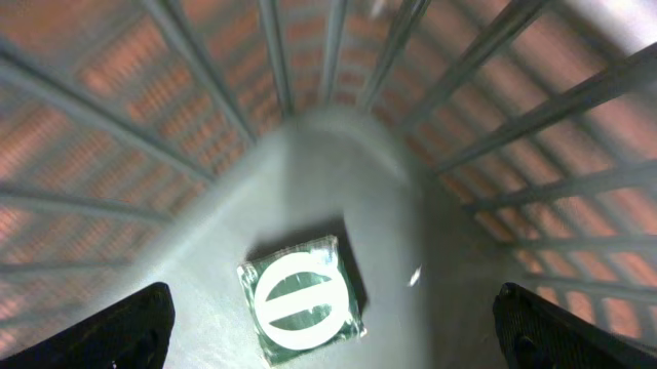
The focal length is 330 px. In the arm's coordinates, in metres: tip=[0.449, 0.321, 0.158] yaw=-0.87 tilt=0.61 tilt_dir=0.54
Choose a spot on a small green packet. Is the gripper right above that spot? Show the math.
Small green packet: pixel (298, 288)
Spot straight below the gripper: (308, 264)
Error right in the image ≈ -0.007 m
Error up in the image ≈ -0.014 m
Image right, in the arm's axes = (cos(yaw), sin(yaw)) = (cos(-0.87), sin(-0.87)) = (0.645, -0.764)
Image up, in the arm's axes = (-sin(yaw), cos(yaw)) = (0.764, 0.645)
Move = error right * image right + error up * image up = -0.007 * (0.645, -0.764) + (-0.014) * (0.764, 0.645) = (-0.015, -0.004) m
New position = tip + move = (0.449, 0.321) + (-0.015, -0.004) = (0.434, 0.317) m
Distance to move = sqrt((-0.015)^2 + (-0.004)^2) = 0.016 m
Lined up (within 0.02 m)? 0.016 < 0.02, so yes
